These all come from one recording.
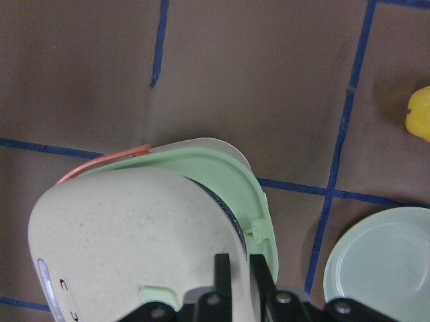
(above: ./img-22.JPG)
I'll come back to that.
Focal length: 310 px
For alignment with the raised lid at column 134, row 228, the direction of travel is left.
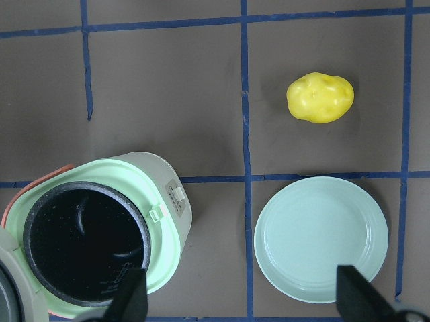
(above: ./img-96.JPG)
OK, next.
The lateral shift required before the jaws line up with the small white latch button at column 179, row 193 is 6 centimeters to the left.
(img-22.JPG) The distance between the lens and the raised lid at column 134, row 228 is 19 centimeters.
